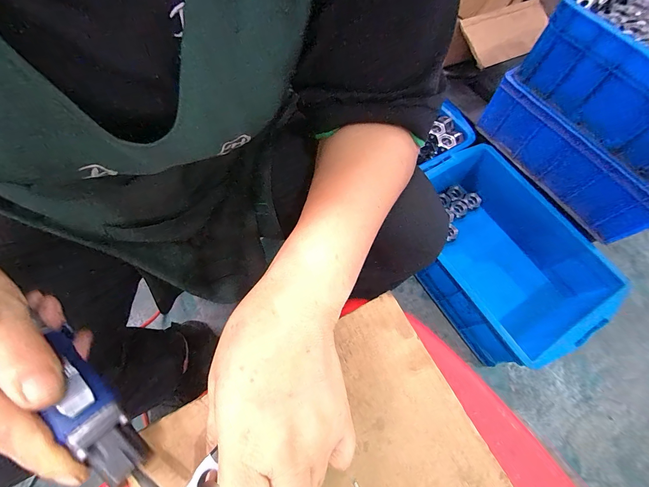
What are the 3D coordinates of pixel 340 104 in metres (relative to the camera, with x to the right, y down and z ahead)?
(0.014, -0.122, 0.258)

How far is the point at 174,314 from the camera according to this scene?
27.51 inches

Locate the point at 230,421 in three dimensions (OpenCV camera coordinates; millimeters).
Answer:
(-43, 81, 134)

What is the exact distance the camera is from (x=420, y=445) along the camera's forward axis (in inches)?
7.27

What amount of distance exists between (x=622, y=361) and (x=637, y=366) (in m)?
0.034

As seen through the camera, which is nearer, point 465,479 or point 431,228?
point 465,479

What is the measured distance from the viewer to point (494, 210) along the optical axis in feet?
2.633

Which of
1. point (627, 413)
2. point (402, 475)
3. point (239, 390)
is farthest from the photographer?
point (627, 413)

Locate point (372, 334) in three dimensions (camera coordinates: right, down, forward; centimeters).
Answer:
(3.4, 6.5, 20.9)

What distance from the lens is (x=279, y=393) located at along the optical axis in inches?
5.45

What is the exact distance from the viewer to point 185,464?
178mm

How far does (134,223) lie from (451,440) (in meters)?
0.344

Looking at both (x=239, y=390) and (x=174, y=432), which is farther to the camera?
(x=174, y=432)

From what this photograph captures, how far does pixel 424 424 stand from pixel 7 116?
303 mm

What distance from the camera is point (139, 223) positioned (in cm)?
31.8

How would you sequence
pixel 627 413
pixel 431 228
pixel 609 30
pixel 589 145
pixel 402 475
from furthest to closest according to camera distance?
pixel 627 413
pixel 589 145
pixel 609 30
pixel 431 228
pixel 402 475

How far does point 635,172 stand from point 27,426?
843 mm

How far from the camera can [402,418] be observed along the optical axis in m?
0.190

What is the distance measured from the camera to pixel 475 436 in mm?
188

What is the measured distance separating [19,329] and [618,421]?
0.997 meters

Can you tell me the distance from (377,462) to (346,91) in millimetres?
273

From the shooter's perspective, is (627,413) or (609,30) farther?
(627,413)

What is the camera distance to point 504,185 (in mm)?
758
